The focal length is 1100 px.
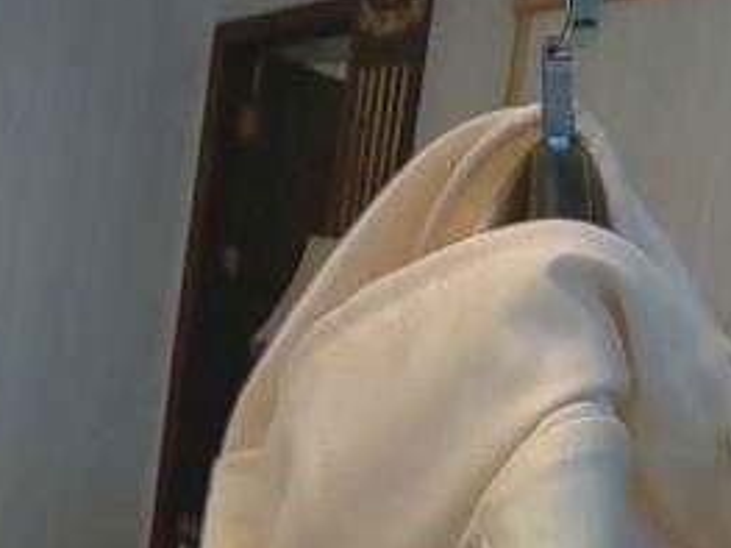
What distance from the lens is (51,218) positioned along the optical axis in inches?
147.38

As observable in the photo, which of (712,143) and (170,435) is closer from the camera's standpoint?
(712,143)

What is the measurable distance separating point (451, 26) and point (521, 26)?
0.907 ft

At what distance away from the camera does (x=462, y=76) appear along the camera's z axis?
9.816ft

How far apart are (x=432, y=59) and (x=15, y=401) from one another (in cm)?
174.9

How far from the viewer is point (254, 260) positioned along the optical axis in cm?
393.3

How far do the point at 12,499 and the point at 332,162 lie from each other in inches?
60.03

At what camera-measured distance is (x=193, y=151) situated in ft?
13.235

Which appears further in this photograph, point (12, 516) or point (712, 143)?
point (12, 516)

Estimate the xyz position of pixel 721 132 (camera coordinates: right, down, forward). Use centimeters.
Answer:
(75.4, -30.1, 231.7)

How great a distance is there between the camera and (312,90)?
385.1 cm

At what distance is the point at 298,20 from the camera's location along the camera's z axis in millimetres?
3649

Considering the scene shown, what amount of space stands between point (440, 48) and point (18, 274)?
61.66 inches

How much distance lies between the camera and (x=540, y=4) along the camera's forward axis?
2.793 meters

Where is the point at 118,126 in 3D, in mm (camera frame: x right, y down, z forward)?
(-809, -475, 3871)

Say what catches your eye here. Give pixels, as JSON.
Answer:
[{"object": "shirt", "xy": [521, 452]}]

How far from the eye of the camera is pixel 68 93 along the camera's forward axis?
12.370 ft
